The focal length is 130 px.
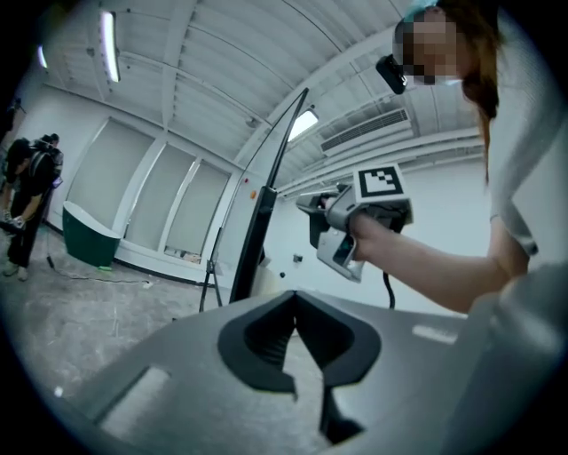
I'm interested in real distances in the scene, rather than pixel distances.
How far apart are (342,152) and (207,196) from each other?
2.501m

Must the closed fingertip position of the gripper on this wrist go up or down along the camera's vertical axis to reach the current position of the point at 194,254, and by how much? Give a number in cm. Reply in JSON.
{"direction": "down", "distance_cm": 47.4}

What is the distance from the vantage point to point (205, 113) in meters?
1.533

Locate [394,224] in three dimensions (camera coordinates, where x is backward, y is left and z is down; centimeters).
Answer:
(-16.1, -15.4, -0.3)

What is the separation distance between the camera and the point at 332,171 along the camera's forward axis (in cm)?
199.7

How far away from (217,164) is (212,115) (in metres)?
1.037

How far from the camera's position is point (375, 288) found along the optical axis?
1.282 meters

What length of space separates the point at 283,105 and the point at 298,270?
2.379 meters

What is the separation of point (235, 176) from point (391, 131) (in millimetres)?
2806

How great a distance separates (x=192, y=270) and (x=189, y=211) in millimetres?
1088

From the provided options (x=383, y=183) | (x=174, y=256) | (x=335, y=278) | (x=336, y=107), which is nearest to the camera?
(x=383, y=183)

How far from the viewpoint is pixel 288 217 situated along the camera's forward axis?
293.4cm

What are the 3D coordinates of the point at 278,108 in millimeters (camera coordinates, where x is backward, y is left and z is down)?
(-1290, 98, -1395)

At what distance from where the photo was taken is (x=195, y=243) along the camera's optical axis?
220.5 centimetres

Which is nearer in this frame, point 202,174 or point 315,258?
point 315,258

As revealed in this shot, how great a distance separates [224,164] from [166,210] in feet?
4.722

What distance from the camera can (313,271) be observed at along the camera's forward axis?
6.537 ft

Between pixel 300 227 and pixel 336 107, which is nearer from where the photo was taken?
pixel 336 107

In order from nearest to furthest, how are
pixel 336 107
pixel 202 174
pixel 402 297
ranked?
pixel 402 297
pixel 336 107
pixel 202 174

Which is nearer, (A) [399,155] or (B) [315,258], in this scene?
(A) [399,155]

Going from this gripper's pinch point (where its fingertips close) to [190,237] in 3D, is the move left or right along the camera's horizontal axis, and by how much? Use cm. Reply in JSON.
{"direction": "left", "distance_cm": 177.4}

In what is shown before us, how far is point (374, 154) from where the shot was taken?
1435mm

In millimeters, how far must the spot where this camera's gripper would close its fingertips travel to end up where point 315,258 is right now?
2050

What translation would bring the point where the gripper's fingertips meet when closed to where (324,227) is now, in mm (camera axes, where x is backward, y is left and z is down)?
(-81, -47, -52)

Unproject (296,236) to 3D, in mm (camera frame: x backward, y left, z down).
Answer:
(-2538, -198, 204)

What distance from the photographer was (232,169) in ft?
8.587

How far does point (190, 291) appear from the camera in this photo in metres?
1.755
